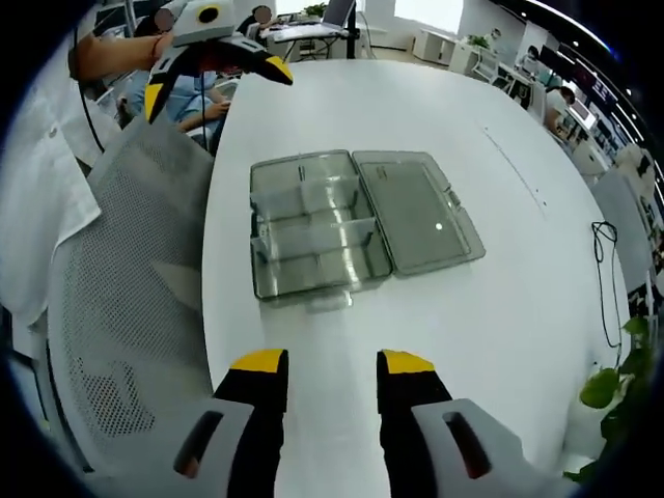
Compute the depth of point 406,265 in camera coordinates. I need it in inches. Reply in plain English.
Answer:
Its depth is about 7.6 inches.
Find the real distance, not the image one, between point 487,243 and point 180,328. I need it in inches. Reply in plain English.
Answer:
About 14.9 inches.
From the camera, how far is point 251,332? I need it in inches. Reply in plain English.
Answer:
7.6 inches, roughly.
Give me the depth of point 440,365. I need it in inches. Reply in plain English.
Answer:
Maybe 7.1 inches.
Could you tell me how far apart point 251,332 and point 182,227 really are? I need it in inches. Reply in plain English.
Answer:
Roughly 6.5 inches.
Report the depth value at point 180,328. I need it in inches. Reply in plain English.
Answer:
It's 7.0 inches away.
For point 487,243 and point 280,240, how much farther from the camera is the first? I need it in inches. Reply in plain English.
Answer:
The gap is 1.6 inches.
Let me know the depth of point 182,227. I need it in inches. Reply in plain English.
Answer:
Looks like 9.2 inches.
